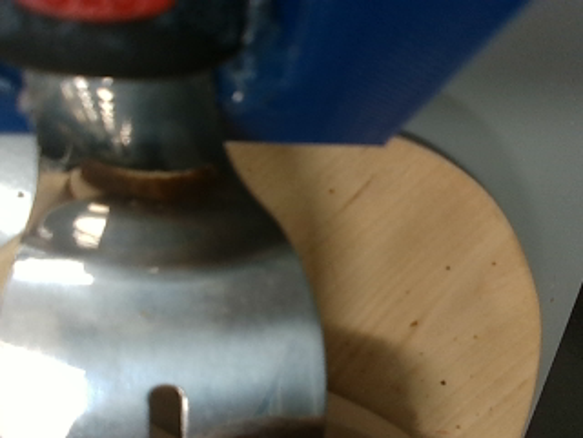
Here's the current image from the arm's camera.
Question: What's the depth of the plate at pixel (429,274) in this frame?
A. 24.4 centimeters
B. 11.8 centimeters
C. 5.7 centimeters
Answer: B. 11.8 centimeters

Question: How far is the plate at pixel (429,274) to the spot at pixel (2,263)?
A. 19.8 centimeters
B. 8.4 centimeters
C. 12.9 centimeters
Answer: B. 8.4 centimeters

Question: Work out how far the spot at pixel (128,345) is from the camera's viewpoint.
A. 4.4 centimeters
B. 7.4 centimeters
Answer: B. 7.4 centimeters

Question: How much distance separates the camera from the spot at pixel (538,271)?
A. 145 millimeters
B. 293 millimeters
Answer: A. 145 millimeters

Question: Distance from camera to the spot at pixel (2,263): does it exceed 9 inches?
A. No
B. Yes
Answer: A. No

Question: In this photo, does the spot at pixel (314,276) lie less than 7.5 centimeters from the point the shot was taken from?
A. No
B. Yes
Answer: A. No

